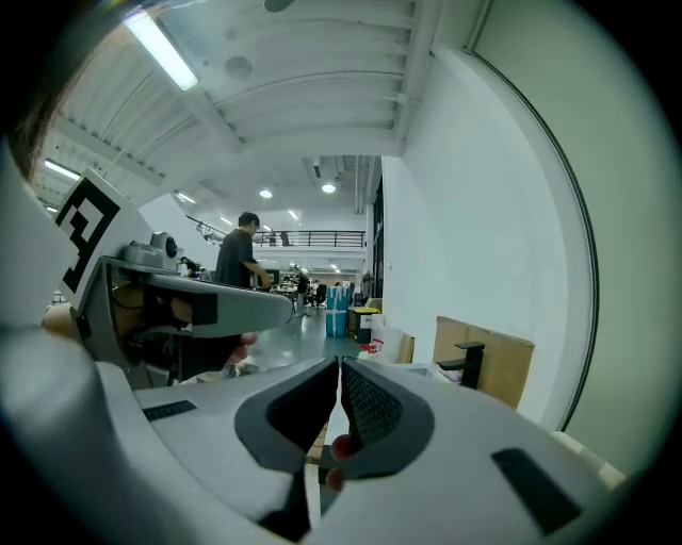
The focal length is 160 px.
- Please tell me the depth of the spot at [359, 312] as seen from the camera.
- Close to 8.2 ft.
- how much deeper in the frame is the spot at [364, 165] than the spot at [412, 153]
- Around 10.8 ft deeper.
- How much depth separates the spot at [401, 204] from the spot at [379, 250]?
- Around 9.5 ft deeper.
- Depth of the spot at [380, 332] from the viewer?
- About 5.1 ft.
